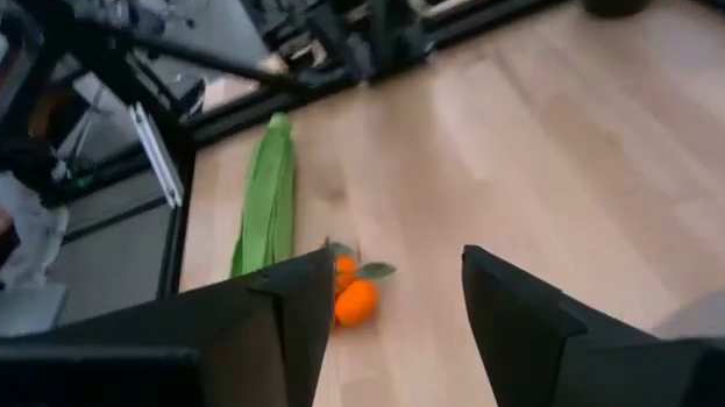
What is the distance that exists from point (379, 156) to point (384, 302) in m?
0.194

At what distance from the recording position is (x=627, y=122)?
15.70 inches

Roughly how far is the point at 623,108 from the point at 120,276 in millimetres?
646

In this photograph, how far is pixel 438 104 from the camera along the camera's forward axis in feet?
1.664

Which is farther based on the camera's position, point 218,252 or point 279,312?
point 218,252

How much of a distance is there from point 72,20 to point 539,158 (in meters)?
0.562

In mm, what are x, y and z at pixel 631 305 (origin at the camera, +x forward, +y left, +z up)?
(301, -214, -81)

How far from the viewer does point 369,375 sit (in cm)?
33.7

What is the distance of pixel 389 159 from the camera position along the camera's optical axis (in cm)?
47.8

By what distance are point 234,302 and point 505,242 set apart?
1.131ft

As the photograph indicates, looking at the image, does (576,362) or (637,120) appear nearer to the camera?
(576,362)

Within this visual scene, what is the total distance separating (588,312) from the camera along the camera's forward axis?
73 mm

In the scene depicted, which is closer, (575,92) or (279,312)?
(279,312)

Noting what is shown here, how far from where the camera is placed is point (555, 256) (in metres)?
0.345

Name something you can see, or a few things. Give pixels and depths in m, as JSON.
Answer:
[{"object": "oranges", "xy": [353, 298], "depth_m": 0.347}]

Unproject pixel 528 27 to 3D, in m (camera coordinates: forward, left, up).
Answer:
(0.538, -0.236, 0.250)

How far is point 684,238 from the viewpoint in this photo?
314mm

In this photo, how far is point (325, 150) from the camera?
0.526m
